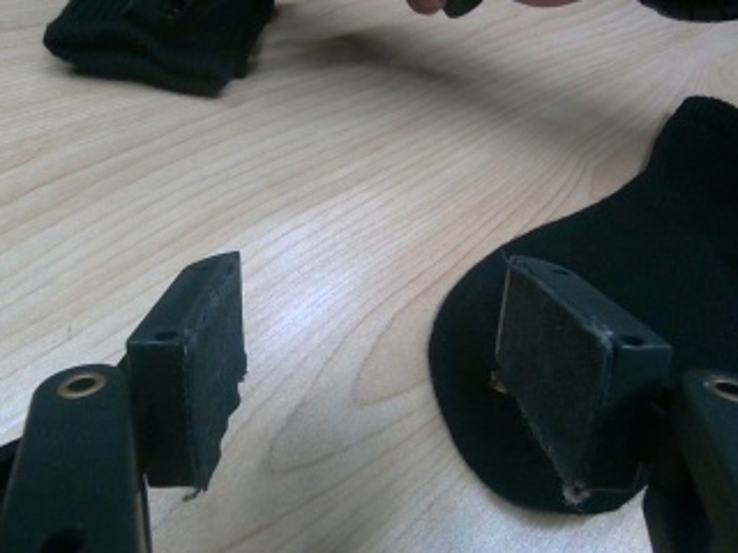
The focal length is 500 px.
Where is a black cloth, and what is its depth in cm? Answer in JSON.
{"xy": [114, 38], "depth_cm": 20.1}
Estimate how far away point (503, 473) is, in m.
0.123
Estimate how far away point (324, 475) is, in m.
0.118
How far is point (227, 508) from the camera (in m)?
0.110
